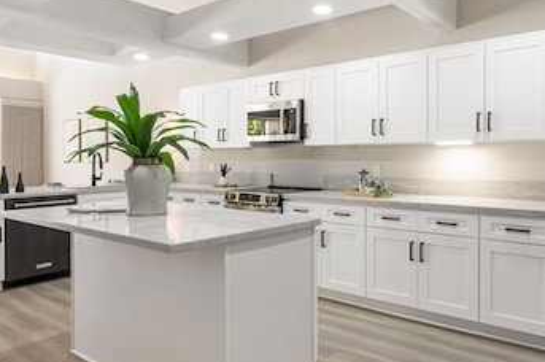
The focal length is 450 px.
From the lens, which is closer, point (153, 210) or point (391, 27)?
point (153, 210)

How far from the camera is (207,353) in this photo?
7.55 ft

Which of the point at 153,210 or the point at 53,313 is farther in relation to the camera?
the point at 53,313

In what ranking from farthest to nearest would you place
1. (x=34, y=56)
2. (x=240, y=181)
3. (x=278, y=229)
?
(x=34, y=56)
(x=240, y=181)
(x=278, y=229)

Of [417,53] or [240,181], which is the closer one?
[417,53]

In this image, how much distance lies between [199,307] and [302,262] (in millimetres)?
590

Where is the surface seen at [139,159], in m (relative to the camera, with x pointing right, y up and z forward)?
(-0.72, 0.13, 2.70)

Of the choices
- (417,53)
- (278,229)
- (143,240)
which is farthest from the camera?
(417,53)

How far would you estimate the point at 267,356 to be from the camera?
2.40m

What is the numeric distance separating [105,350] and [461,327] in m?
2.41

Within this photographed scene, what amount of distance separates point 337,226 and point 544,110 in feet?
6.33

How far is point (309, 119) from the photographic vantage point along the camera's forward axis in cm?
468

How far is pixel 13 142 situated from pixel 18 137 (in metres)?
0.13

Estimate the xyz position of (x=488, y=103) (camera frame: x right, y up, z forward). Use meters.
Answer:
(1.70, 0.60, 3.28)

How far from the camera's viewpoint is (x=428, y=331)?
3336mm

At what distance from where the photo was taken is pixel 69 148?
9.06m

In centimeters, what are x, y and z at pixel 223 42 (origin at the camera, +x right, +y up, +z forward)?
(-47, 144, 469)

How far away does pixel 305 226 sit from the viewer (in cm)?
249

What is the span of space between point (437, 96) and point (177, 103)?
4176 mm

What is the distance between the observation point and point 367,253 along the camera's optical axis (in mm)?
3782

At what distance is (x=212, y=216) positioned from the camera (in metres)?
2.68

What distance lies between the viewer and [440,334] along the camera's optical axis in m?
3.26

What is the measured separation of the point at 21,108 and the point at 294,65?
262 inches
